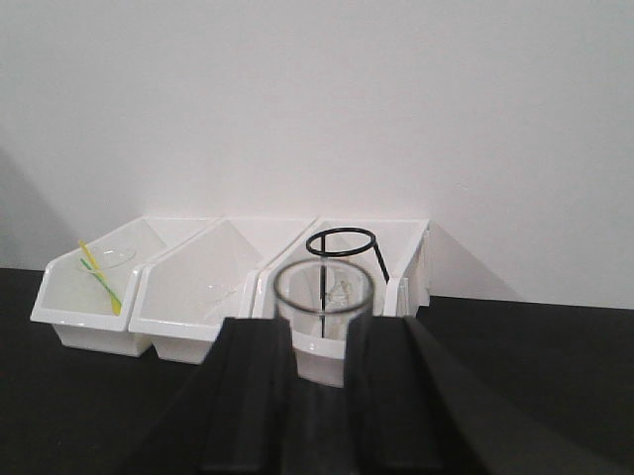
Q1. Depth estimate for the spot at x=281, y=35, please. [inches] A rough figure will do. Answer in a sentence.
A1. That's 25 inches.

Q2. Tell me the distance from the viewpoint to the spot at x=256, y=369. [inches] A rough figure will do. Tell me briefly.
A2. About 4 inches from the camera.

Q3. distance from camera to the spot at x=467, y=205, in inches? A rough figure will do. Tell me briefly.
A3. About 25 inches from the camera.

